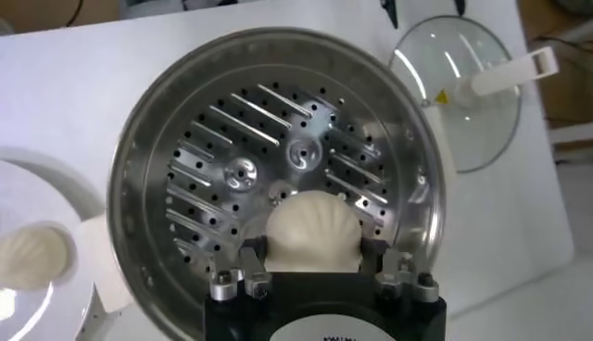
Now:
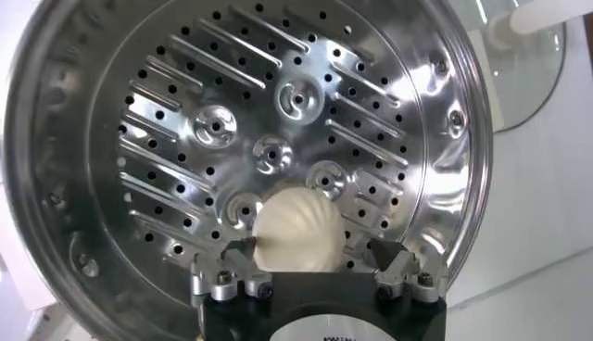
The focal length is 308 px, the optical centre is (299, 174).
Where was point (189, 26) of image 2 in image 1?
[223, 99]
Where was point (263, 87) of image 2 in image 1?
[277, 144]
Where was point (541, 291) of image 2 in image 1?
[509, 310]
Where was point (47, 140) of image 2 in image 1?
[127, 187]
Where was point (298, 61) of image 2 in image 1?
[304, 125]
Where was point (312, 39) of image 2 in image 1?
[315, 108]
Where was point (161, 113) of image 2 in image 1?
[200, 163]
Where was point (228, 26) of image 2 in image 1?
[252, 99]
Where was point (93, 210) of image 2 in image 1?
[147, 238]
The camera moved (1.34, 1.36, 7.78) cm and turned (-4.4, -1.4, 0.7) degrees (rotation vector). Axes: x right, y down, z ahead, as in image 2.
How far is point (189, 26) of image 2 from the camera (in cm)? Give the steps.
In image 1: (223, 99)
Lens distortion: small
Without the rotation = (223, 99) rotated by (4.4, 1.4, -0.7) degrees = (228, 75)
Shift in y = 75 - 26 = 49 px
Pixels from centre = 75 - 174 = -99 px
Depth = (focal length × move down - pixels from centre × move ahead) / shift = (308 × 1.36 - (-99) × 7.78) / 49 = (418.88 - (-770.22)) / 49 = 1189.1 / 49 = 24.3 cm
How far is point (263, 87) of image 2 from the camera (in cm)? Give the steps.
In image 1: (277, 144)
Lens distortion: small
Without the rotation = (277, 144) rotated by (4.4, 1.4, -0.7) degrees = (284, 120)
Shift in y = 120 - 87 = 33 px
Pixels from centre = 120 - 174 = -54 px
Depth = (focal length × move down - pixels from centre × move ahead) / shift = (308 × 1.36 - (-54) × 7.78) / 33 = (418.88 - (-420.12)) / 33 = 839 / 33 = 25.4 cm
